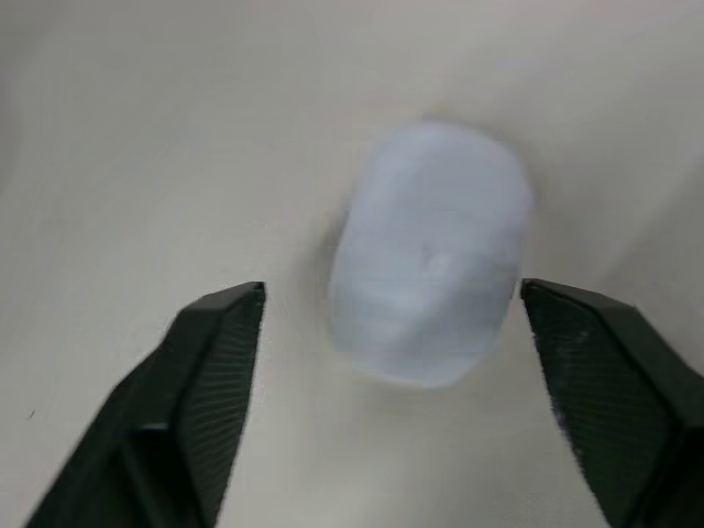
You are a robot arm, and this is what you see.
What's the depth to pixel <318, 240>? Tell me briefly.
Estimated at 10.7 centimetres.
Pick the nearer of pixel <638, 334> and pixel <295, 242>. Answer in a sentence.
Pixel <638, 334> is in front.
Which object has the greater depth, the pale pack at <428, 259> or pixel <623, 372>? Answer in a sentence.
The pale pack at <428, 259> lies farther out.
